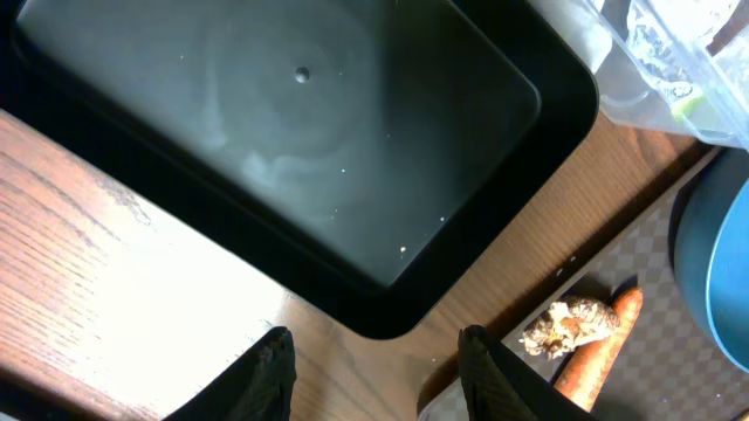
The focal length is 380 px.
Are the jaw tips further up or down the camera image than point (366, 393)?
up
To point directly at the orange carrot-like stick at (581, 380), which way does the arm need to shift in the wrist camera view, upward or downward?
down
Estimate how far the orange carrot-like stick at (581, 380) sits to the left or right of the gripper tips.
right: 14.8 cm
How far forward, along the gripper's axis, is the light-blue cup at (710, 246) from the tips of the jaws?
12.4 cm
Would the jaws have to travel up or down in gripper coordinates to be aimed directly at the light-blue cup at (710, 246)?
down
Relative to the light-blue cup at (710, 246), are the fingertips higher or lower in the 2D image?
lower
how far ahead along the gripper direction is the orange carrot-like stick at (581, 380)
12.0 cm
